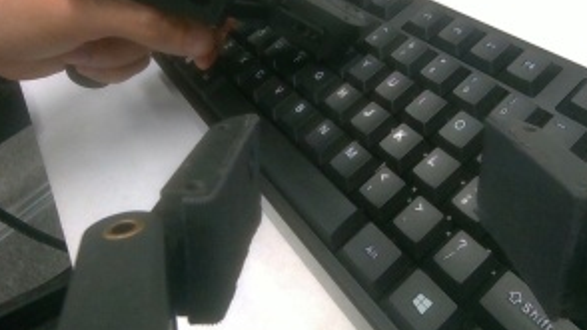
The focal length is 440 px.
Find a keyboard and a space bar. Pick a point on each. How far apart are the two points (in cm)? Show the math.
Keyboard: pixel (376, 113), depth ≈ 18.5 cm
Space bar: pixel (324, 207), depth ≈ 16.7 cm
Gap across the image ≈ 4.2 cm
Depth gap = 18.5 - 16.7 = 1.8 cm
Straight-line distance = sqrt(gap across the image^2 + depth gap^2) = sqrt(4.2^2 + 1.8^2) = 4.6 cm
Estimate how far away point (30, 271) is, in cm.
102.7
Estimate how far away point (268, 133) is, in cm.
20.1
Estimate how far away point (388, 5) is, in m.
0.226
